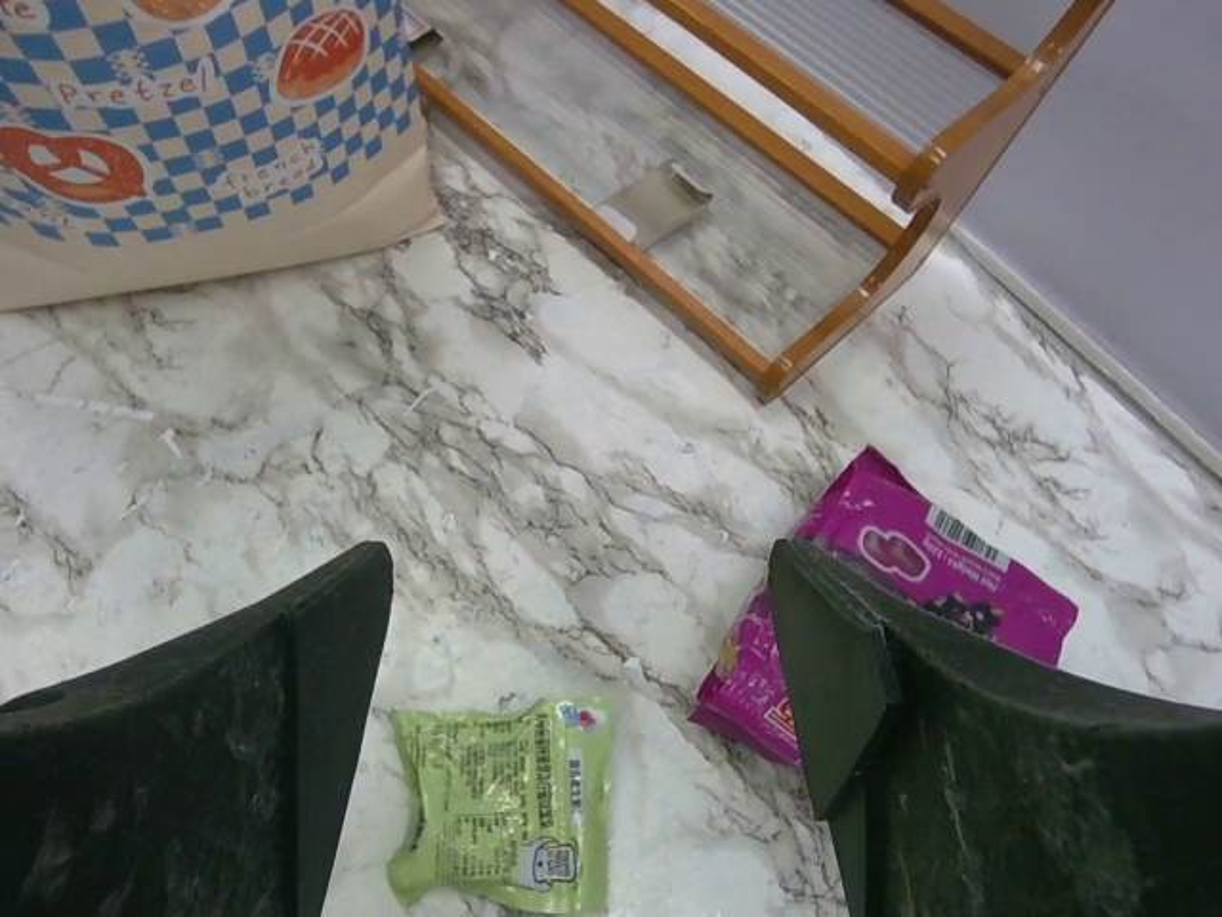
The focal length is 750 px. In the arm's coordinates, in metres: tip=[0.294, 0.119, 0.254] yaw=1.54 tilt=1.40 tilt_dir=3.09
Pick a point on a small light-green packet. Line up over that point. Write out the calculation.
Small light-green packet: at (510, 812)
Going straight down, the gripper lands at: (518, 747)
Error right in the picture: about -0.002 m
Error up in the picture: about -0.028 m
Picture right, in the arm's axes = (cos(yaw), sin(yaw)) = (cos(1.54), sin(1.54)) = (0.031, 1.000)
Picture up, in the arm's axes = (-sin(yaw), cos(yaw)) = (-1.000, 0.031)
Move = error right * picture right + error up * picture up = -0.002 * (0.031, 1.000) + (-0.028) * (-1.000, 0.031) = (0.028, -0.003) m
Target = tip + move = (0.294, 0.119) + (0.028, -0.003) = (0.322, 0.116) m
Distance to move = sqrt(0.028^2 + (-0.003)^2) = 0.028 m
Lined up before moving (within 0.02 m)? 0.028 >= 0.02, so no
